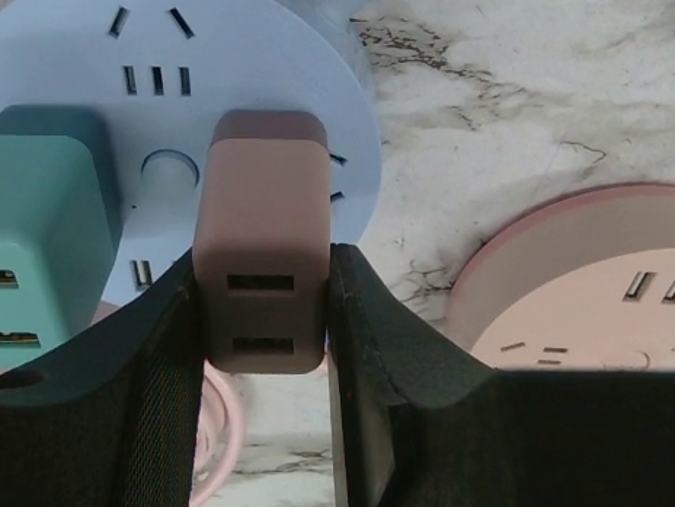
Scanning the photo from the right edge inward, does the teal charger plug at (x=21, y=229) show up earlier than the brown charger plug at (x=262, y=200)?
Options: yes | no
no
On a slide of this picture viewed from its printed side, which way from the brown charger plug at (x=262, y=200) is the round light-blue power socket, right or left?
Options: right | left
left
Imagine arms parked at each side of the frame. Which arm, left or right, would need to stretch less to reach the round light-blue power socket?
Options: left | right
left
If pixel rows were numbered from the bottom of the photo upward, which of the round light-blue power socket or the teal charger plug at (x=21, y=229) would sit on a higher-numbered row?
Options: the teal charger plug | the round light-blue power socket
the round light-blue power socket
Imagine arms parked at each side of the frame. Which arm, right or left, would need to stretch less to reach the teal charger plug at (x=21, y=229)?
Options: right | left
left
